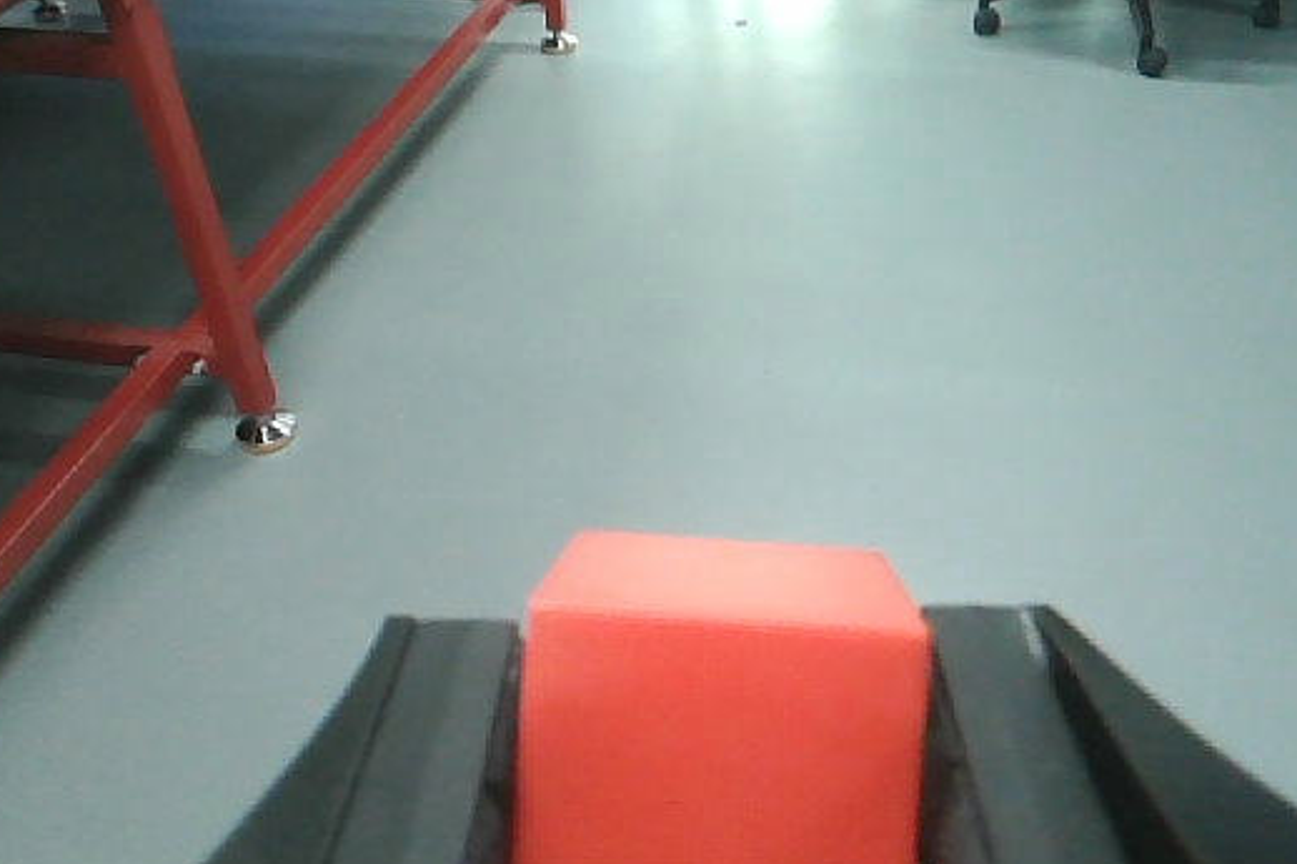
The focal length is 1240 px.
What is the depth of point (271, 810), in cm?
8.7
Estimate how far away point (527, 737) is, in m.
0.095
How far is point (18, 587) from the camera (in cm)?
146.2
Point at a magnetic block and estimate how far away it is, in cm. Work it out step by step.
Position in the image: (722, 692)
Endpoints: (520, 760), (917, 784)
Size in pixels = √((917 − 520)² + (784 − 760)²) = 398 px
Physical size ≈ 3.0 cm
Depth = focal length × physical size ÷ size in pixels = 1240 × 3.0 ÷ 398 = 9.3 cm
